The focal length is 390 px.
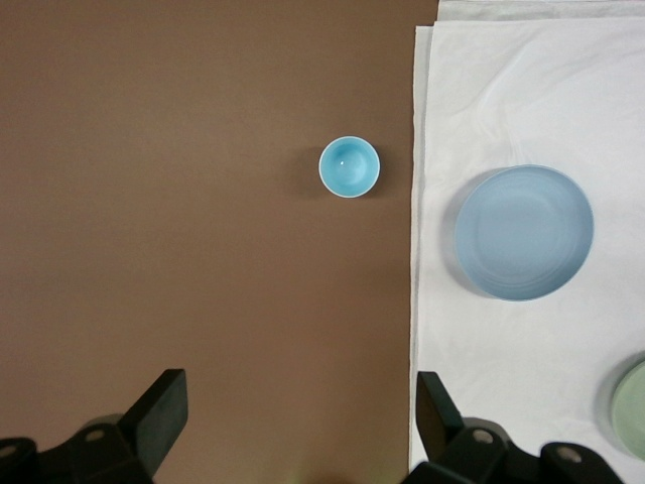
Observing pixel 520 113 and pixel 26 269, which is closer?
pixel 520 113

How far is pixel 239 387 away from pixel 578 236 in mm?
579

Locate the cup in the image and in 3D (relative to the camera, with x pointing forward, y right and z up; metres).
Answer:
(350,166), at (0.571, 0.036, 0.116)

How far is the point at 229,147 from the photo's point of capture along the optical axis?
579 millimetres

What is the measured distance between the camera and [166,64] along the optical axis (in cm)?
56.1

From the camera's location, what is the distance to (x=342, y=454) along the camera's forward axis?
66.4 cm

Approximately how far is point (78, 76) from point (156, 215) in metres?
0.229

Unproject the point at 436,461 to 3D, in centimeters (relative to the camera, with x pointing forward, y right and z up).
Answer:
(9.4, 2.7, -5.2)

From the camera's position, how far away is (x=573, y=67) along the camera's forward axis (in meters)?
0.538

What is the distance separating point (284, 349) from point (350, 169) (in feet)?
0.995

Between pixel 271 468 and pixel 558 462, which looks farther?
pixel 271 468

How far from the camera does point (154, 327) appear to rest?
636 mm

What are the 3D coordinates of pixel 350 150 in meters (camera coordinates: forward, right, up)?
(0.559, 0.035, 0.137)

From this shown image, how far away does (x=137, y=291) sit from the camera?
2.056 feet

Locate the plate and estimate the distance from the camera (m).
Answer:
(523,231), 0.579 m

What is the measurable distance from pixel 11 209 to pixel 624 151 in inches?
36.56

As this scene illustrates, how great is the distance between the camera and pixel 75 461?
9.5cm

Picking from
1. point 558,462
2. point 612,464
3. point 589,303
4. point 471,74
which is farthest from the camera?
point 612,464

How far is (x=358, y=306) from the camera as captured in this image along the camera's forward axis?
615mm
